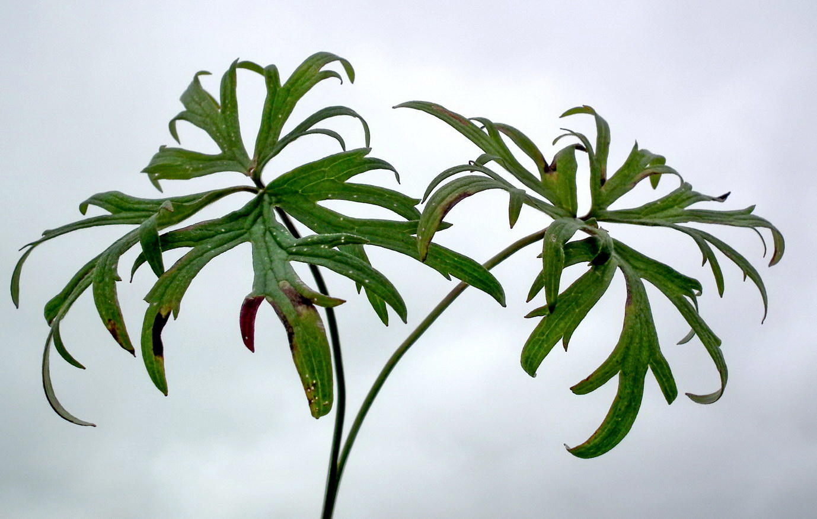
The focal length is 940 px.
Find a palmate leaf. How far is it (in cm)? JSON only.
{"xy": [252, 228], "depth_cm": 19.7}
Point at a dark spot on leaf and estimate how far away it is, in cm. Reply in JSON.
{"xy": [285, 325], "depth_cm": 17.1}
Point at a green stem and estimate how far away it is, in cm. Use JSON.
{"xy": [409, 343], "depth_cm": 20.8}
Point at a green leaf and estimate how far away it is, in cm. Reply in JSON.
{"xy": [373, 231], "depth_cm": 19.2}
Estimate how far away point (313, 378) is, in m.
0.17
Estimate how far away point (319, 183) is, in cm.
20.4
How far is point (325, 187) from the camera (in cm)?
20.3
